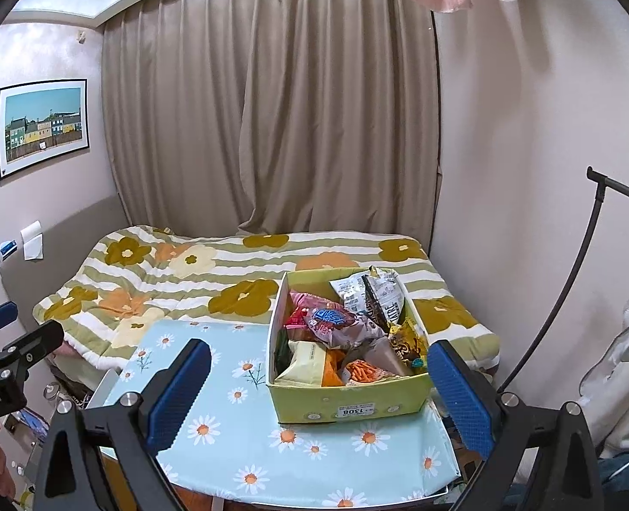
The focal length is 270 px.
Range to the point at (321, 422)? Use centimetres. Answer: 36.4 cm.
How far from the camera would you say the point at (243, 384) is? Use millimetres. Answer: 455 mm.
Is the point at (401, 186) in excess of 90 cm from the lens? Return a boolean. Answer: True
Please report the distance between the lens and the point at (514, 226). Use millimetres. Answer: 735 mm.
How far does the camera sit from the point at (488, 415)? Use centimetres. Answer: 5.9 cm.
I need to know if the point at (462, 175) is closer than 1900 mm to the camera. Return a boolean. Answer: True
